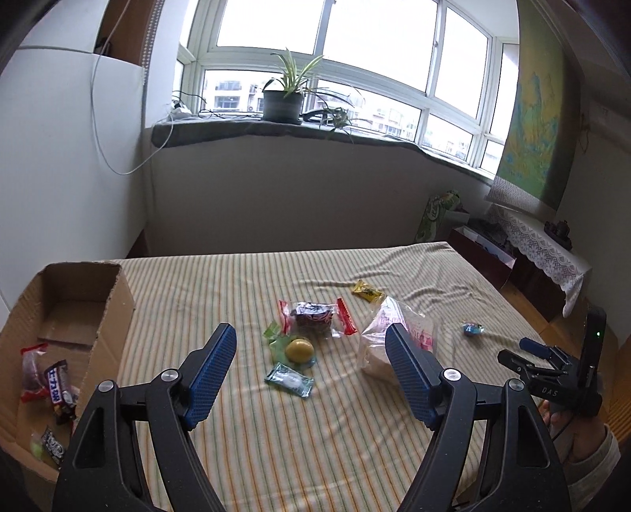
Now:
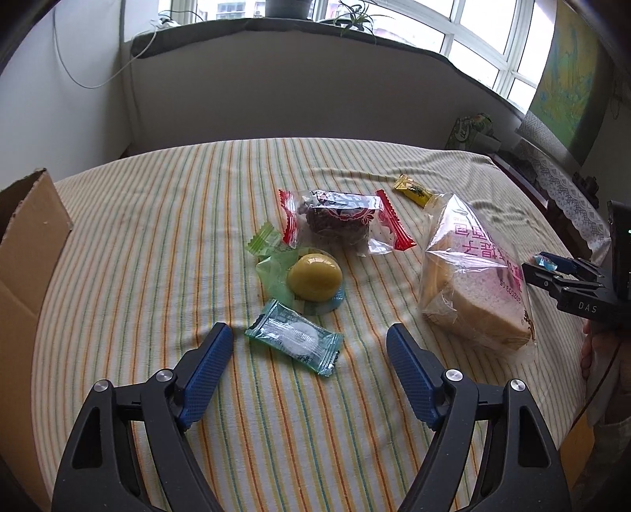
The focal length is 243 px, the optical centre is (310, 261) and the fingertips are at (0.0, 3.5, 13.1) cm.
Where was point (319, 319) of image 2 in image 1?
[302, 372]
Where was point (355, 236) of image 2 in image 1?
[323, 328]
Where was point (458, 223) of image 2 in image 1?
[385, 316]
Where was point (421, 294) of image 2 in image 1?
[359, 358]
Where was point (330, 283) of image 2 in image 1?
[308, 353]
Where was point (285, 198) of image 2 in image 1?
[283, 306]
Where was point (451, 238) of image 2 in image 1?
[378, 326]
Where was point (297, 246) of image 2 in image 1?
[290, 334]
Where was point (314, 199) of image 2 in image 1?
[299, 308]
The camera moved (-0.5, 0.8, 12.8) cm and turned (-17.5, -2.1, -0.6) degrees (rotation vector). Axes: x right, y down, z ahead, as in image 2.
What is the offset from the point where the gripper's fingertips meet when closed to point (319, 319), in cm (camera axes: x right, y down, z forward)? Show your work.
Same point in image 1: (302, 372)
Lens distortion: too large to triangulate
Depth by eye ≈ 12.6 cm
Right of the camera = (x − centre x) × depth / focal length = (319 − 310) × 12.6 / 243 = 0.5 cm
Down from the camera = (y − centre y) × depth / focal length = (319 − 261) × 12.6 / 243 = 3.0 cm
Offset = (right, down, depth) − fingertips = (0.5, 3.0, 12.6) − (0.0, 3.5, 13.1) = (0.5, -0.5, -0.5) cm
Would the fingertips close on that exact spot? yes
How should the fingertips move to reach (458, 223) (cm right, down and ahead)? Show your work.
Same point in image 1: (385, 316)
Lens distortion: too large to triangulate
Depth by eye ≈ 14.2 cm
Right of the camera ≈ 10.1 cm
Down from the camera ≈ -2.6 cm
Offset = (right, down, depth) − fingertips = (10.1, -2.6, 14.2) − (0.0, 3.5, 13.1) = (10.1, -6.1, 1.1) cm
Would the fingertips close on that exact spot? no
